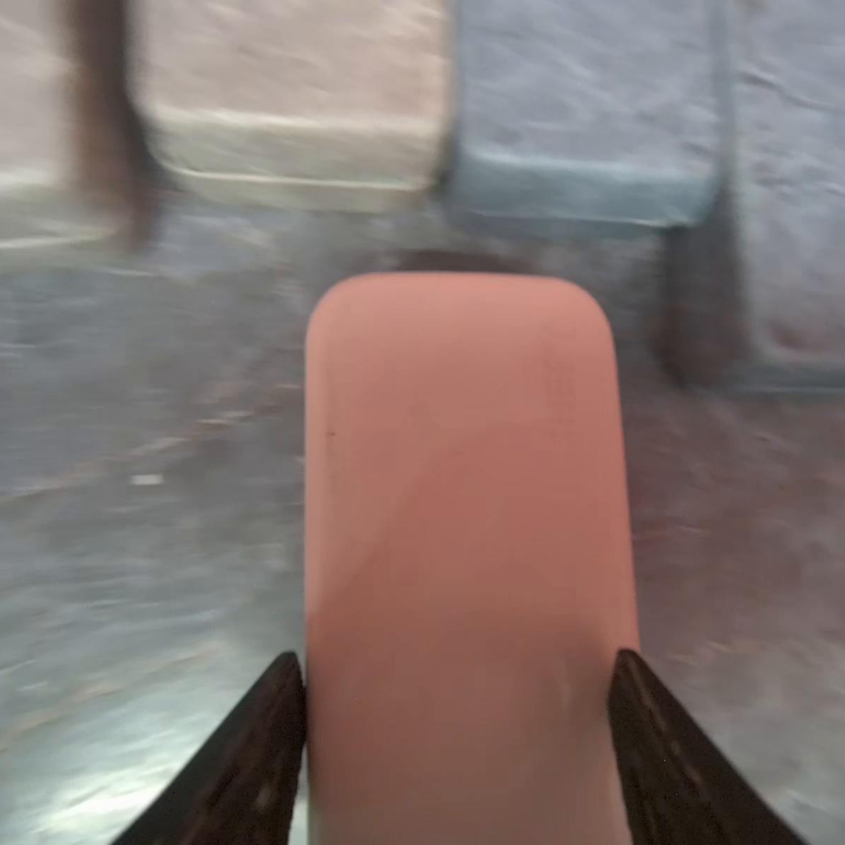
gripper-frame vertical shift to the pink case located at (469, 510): 0.030 m up
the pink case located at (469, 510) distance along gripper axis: 0.014 m
